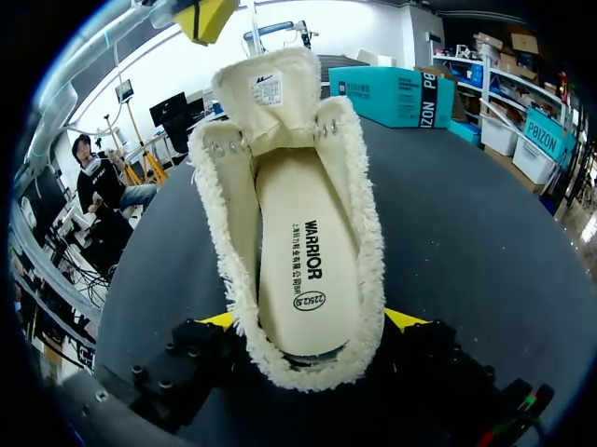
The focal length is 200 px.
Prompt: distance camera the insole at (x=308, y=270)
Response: 0.10 meters

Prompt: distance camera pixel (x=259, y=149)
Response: 0.14 meters

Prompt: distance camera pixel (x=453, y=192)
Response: 0.19 meters

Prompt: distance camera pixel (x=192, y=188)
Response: 0.26 meters

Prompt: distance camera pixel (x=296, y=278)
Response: 0.10 meters

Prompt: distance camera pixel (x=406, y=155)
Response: 0.26 meters

